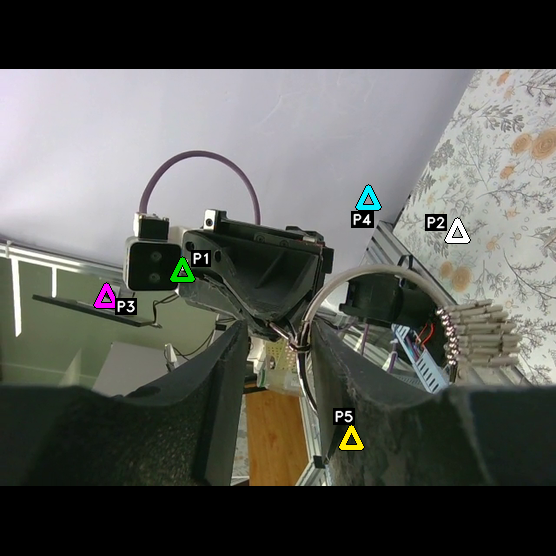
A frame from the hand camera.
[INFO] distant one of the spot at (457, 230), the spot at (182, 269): the spot at (457, 230)
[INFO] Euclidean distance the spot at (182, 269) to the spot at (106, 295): 0.624 m
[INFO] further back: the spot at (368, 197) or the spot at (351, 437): the spot at (368, 197)
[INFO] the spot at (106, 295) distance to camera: 0.806 m
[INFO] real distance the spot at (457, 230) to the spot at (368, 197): 0.266 m
